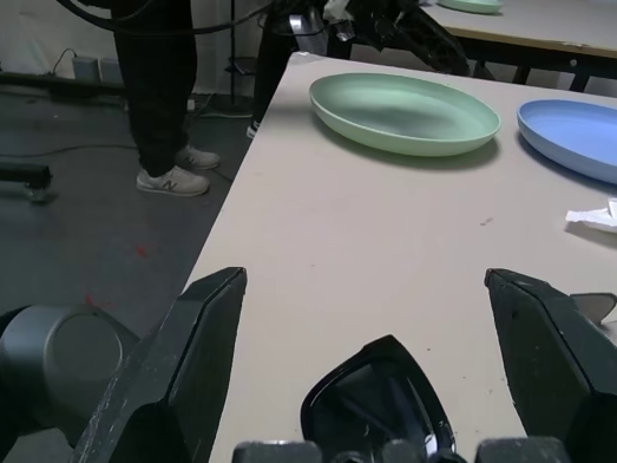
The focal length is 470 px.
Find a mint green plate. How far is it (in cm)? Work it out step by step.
Location: (391, 112)
Endpoints: (312, 99), (497, 130)
Apparent size = sqrt((497 - 312)**2 + (130 - 99)**2) = 188 px
Physical size ~ 18.4 cm
Depth = focal length * physical size / apparent size = 470 * 18.4 / 188 = 46.0 cm
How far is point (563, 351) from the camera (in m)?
0.086
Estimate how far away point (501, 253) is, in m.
0.300
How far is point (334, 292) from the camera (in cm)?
24.6
